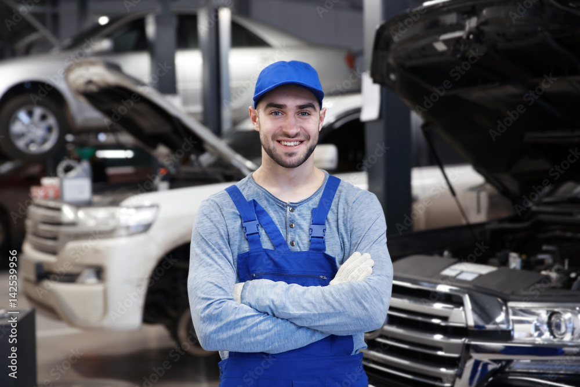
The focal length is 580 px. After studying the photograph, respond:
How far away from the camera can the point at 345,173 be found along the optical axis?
4973 millimetres

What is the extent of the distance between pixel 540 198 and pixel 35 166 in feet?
19.6

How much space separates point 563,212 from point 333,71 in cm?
368

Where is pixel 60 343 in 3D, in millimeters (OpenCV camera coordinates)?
(-1805, 1177, 4547)

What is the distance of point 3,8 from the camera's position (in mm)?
10719

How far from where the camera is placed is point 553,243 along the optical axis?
319 centimetres

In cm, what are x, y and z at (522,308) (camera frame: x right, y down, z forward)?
(84, 42, 210)

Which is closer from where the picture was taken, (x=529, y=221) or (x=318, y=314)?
(x=318, y=314)

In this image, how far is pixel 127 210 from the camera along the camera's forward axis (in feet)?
11.8

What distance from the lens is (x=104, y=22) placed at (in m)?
6.48

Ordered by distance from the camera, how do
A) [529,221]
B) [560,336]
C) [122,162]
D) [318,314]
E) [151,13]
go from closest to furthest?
[318,314] → [560,336] → [529,221] → [151,13] → [122,162]

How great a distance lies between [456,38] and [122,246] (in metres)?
2.25

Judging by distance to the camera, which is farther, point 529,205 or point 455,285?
point 529,205

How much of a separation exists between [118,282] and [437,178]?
2.96 m

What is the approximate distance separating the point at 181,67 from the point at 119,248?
441 cm

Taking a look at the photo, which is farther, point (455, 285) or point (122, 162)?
point (122, 162)

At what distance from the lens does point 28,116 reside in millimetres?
6613

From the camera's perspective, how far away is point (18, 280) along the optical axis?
6406 millimetres

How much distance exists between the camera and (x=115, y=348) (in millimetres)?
4469

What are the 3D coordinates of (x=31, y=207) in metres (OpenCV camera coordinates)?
(-1.80, 0.10, 4.04)

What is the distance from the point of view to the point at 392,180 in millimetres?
3859

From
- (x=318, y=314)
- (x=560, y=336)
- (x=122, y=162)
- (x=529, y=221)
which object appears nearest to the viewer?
(x=318, y=314)

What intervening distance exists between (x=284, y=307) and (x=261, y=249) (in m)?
0.16
